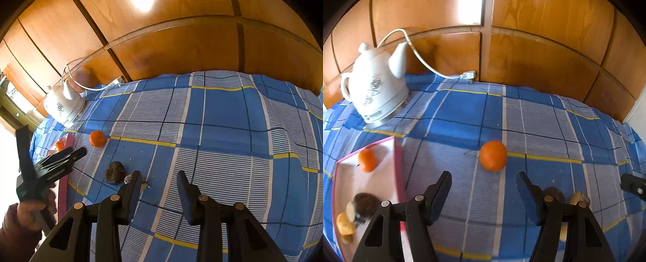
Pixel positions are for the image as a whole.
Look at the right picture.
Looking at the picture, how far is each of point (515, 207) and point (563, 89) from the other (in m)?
0.374

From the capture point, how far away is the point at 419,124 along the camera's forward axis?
0.210 meters

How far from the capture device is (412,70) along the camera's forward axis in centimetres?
30.9

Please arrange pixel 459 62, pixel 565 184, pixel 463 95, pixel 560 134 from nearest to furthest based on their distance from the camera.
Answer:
pixel 565 184
pixel 560 134
pixel 463 95
pixel 459 62

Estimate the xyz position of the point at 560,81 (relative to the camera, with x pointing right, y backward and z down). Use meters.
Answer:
(0.234, -0.295, -0.182)

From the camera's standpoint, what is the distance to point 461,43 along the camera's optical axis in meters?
0.248

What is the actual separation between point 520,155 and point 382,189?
226 mm

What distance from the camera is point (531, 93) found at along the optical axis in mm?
297

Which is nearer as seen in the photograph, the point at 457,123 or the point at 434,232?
the point at 434,232

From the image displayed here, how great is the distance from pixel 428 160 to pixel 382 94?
17.1cm

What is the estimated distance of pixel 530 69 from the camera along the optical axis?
29.0cm

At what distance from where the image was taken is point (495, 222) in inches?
5.12

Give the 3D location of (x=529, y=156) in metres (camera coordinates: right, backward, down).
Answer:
(0.075, -0.192, 0.025)

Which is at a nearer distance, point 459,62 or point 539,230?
point 539,230

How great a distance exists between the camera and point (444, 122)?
215mm

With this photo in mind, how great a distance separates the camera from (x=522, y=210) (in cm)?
14.1

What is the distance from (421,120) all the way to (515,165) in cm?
18.7
